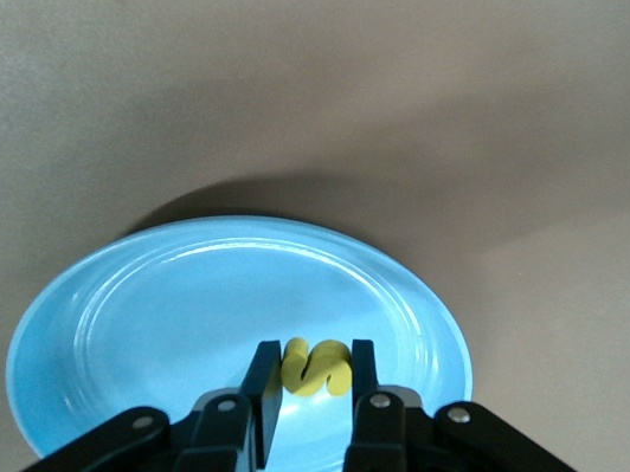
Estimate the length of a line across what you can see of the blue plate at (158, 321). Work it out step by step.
Physical size ≈ 16.7 cm
Edges: (10, 349), (441, 302)
Size in the image = √((441 − 10)² + (349 − 302)²) = 434 px
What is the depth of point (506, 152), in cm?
18.0
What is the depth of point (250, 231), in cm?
17.6
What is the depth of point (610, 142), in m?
0.181
